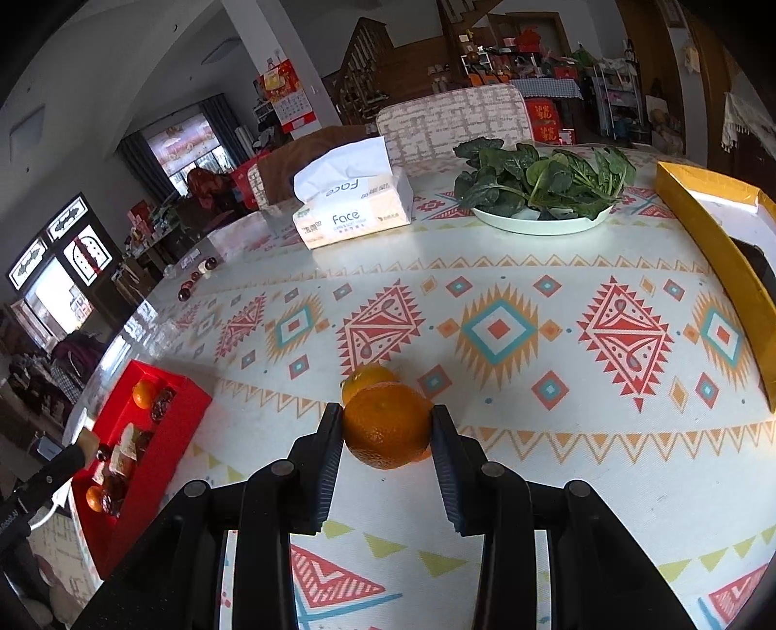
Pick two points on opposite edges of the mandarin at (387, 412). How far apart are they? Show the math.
Real span ≈ 3.5 cm
Edges: (384, 469), (389, 381)
Span in pixels = √((389 - 384)² + (469 - 381)²) = 88 px
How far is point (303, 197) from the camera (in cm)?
34.2
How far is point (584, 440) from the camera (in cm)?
11.8
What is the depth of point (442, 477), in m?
0.090
